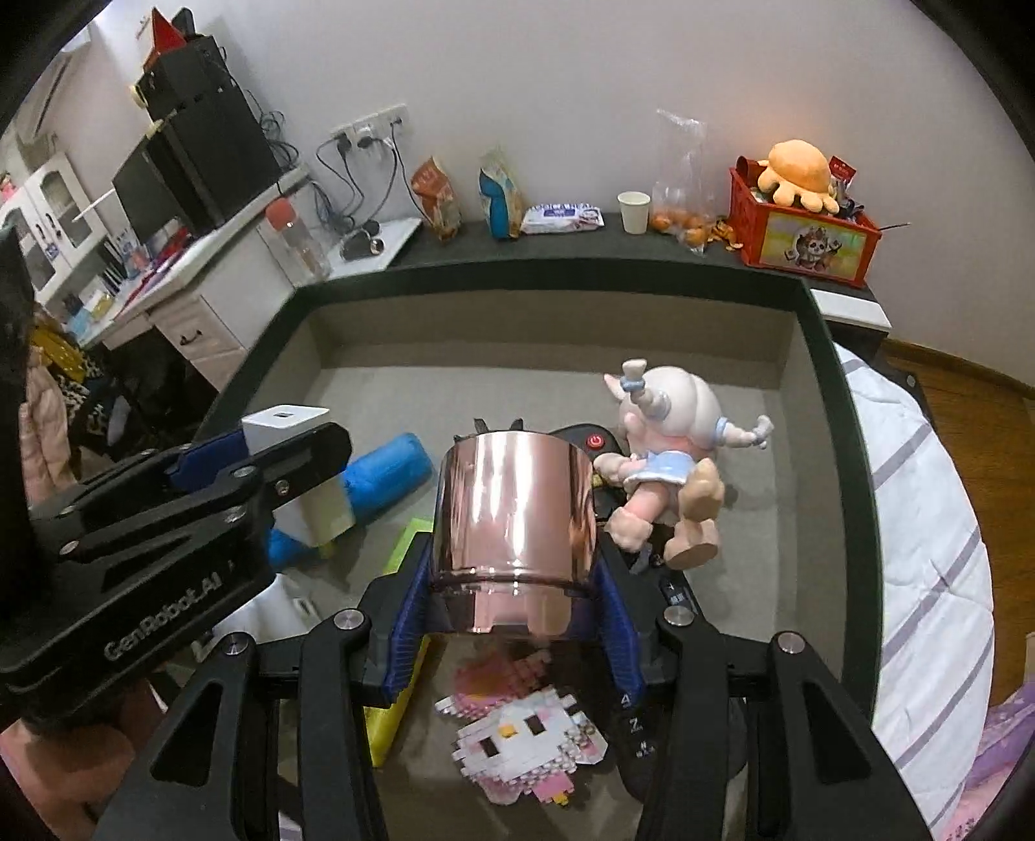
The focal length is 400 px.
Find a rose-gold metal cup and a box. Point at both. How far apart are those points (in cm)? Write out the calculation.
Rose-gold metal cup: pixel (515, 521), depth ~ 9.5 cm
Box: pixel (799, 240), depth ~ 57.7 cm
Gap across the image ~ 73.3 cm
Depth gap = 57.7 - 9.5 = 48.2 cm
Distance = sqrt(gap across the image**2 + depth gap**2) = sqrt(73.3**2 + 48.2**2) = 87.7 cm
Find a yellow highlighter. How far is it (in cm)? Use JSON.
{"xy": [382, 722], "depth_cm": 11.0}
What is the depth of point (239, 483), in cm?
8.8
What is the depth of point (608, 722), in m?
0.103
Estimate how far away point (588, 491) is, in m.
0.110
